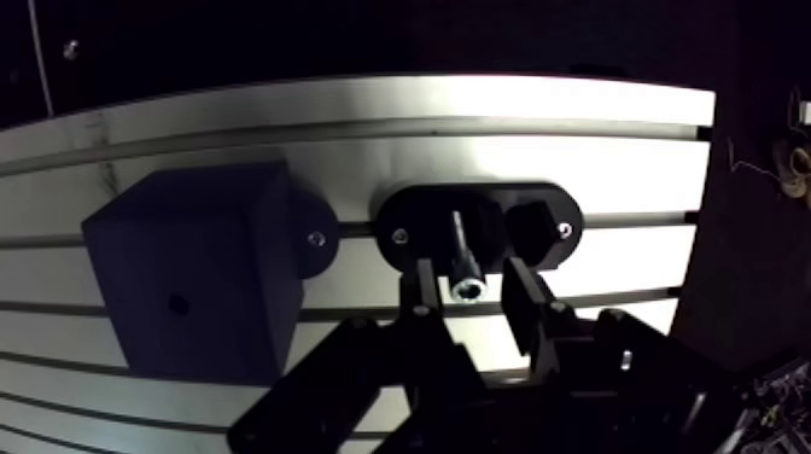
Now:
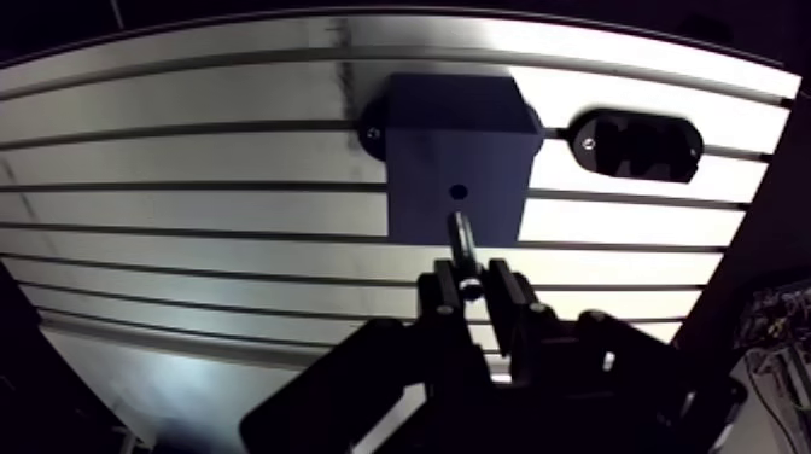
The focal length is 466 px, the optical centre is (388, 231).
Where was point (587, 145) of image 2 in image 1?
[398, 239]
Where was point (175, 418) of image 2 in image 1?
out of view
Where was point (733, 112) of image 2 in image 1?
[626, 161]
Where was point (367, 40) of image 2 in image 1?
[126, 135]
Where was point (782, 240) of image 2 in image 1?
[762, 328]
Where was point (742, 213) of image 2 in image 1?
[674, 300]
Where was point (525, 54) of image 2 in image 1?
[303, 129]
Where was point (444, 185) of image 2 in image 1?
[163, 297]
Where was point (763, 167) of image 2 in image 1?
[690, 231]
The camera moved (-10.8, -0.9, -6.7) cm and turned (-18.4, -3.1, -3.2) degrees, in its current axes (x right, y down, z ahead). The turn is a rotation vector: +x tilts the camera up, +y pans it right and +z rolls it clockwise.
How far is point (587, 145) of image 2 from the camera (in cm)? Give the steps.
In image 1: (398, 239)
Lens distortion: too large to triangulate
Estimated depth ≈ 27.8 cm
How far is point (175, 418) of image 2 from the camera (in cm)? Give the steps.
In image 1: out of view, so can't triangulate
Estimated depth ≈ 63.1 cm
